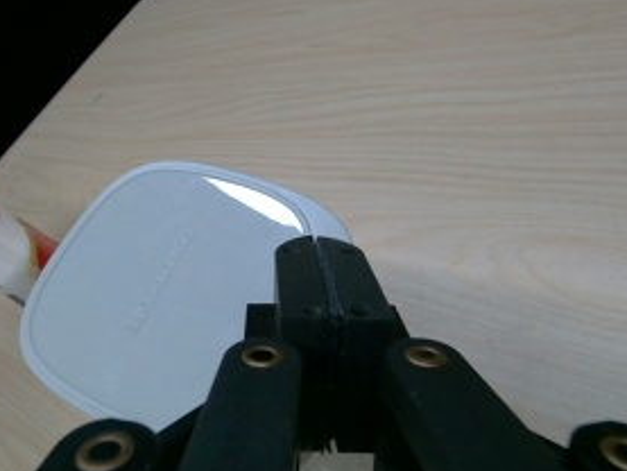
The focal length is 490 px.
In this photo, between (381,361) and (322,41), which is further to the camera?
(322,41)

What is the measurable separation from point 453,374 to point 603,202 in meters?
0.20

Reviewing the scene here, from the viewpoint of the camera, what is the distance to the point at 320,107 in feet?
1.17

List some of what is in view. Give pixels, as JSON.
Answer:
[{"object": "white lid", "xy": [157, 290]}]

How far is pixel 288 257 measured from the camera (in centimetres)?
10.2

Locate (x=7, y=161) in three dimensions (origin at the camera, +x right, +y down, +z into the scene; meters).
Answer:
(-0.357, -0.086, 0.547)

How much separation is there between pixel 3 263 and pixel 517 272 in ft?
0.89

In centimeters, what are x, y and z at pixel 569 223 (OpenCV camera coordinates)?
(11.4, -0.6, 23.1)

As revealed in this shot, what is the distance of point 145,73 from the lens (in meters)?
0.53

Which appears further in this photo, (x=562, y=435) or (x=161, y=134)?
(x=161, y=134)

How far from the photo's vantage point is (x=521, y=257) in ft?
0.75

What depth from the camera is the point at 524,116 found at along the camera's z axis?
0.28 m

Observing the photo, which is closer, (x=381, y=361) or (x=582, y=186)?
(x=381, y=361)

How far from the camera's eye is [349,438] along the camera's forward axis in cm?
8.1

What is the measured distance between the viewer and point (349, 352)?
0.08 metres

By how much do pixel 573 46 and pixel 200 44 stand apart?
0.35 m

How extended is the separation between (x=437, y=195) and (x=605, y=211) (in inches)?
2.99

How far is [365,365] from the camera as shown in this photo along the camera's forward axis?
0.257ft
